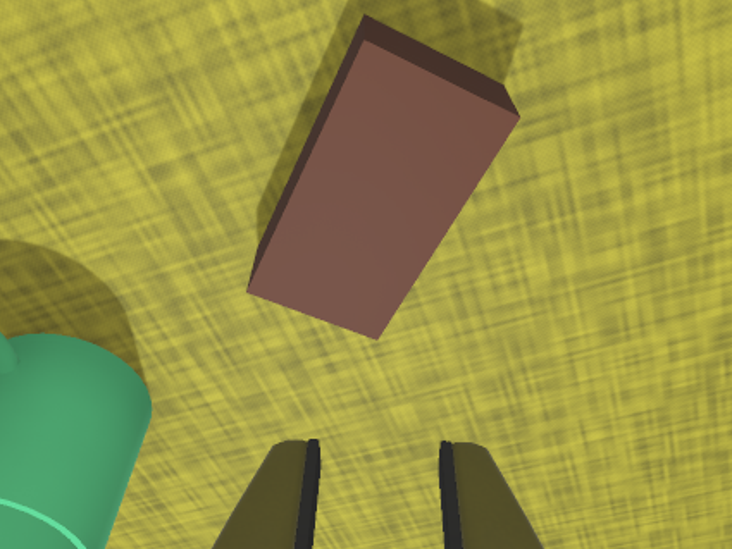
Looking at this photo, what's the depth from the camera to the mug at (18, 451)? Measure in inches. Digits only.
9.2
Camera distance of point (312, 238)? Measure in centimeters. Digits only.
22.2
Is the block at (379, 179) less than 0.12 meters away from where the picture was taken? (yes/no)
no
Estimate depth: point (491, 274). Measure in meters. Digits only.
0.266
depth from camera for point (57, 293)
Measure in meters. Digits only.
0.271
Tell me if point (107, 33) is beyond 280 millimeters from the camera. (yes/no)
no
